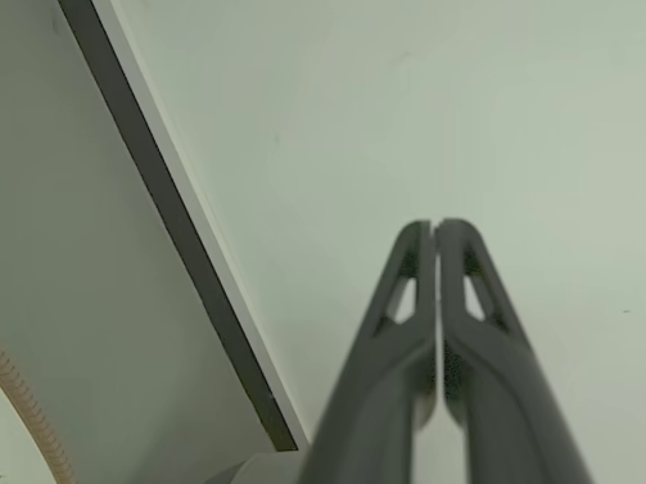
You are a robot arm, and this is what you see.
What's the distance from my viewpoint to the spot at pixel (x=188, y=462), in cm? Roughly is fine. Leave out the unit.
90
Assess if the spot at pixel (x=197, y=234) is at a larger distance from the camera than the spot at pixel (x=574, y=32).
Yes
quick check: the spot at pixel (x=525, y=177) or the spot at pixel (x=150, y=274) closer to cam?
spot at pixel (x=525, y=177)
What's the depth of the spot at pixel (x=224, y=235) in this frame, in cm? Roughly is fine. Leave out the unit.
89
